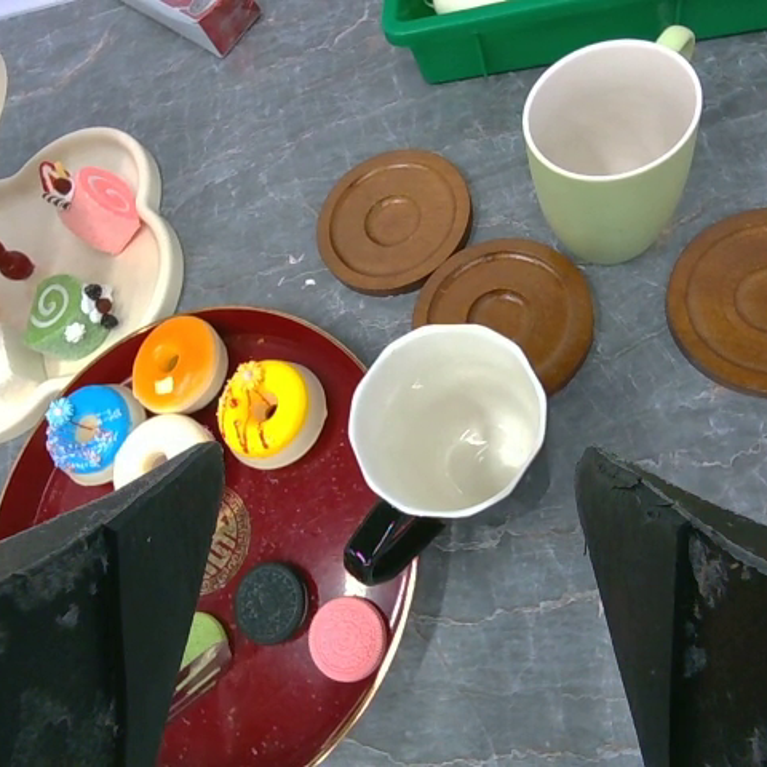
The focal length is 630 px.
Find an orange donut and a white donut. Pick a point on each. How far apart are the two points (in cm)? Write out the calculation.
Orange donut: pixel (181, 360), depth ≈ 40.6 cm
White donut: pixel (168, 435), depth ≈ 39.4 cm
Gap across the image ≈ 4.8 cm
Depth gap = 40.6 - 39.4 = 1.2 cm
Straight-line distance = sqrt(gap across the image^2 + depth gap^2) = sqrt(4.8^2 + 1.2^2) = 4.9 cm
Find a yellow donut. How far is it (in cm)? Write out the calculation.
Pixel: (264, 403)
Opposite edges: (263, 361), (263, 457)
Span in pixels = 457 - 361 = 96 px
True span ≈ 6.0 cm
Depth = focal length * true span / span in pixels = 630 * 6.0 / 96 = 39.4 cm
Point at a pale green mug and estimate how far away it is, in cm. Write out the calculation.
Pixel: (615, 111)
Opposite edges: (602, 44), (637, 255)
Span in pixels = sqrt((637 - 602)^2 + (255 - 44)^2) = 214 px
True span ≈ 11.3 cm
Depth = focal length * true span / span in pixels = 630 * 11.3 / 214 = 33.3 cm
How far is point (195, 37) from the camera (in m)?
0.542
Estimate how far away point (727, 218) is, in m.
0.354
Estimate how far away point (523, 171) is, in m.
0.418
